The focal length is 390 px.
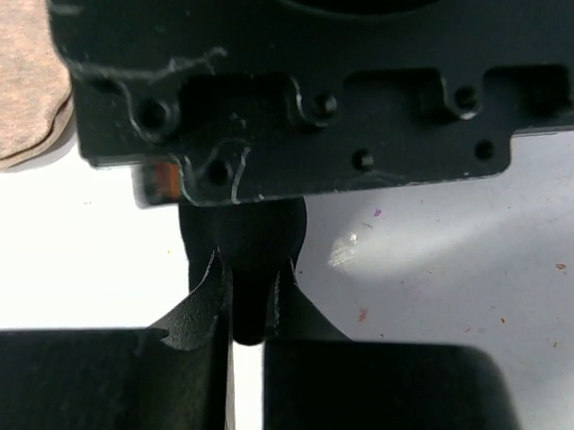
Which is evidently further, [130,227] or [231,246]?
[130,227]

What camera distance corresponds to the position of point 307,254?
0.17 m

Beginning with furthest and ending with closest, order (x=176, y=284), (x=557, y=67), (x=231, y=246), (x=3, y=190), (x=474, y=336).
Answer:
(x=3, y=190) → (x=176, y=284) → (x=474, y=336) → (x=231, y=246) → (x=557, y=67)

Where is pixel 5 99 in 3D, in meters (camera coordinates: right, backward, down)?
(-0.159, -0.213, -0.065)

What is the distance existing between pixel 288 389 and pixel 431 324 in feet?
0.45

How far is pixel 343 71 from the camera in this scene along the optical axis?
0.05m

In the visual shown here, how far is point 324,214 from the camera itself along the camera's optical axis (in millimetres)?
166

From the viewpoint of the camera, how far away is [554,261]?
0.14 meters

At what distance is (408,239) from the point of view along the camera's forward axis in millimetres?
156

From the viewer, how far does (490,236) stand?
0.486ft

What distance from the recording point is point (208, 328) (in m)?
0.07

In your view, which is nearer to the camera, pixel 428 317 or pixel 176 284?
pixel 428 317

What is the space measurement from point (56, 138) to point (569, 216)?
233 millimetres

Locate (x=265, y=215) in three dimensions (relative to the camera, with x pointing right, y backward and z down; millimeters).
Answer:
(-7, -127, 0)

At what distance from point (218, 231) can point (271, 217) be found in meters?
0.02

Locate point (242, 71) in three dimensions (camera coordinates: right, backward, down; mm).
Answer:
(-5, -46, -17)

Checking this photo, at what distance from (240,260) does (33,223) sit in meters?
0.15

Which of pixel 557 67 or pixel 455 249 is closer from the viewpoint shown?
pixel 557 67

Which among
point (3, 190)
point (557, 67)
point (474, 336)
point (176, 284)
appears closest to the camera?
point (557, 67)

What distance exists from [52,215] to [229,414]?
0.18 m

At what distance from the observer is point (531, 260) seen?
14.4cm

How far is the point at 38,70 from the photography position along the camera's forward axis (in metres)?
0.21

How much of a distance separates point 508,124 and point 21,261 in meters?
0.24
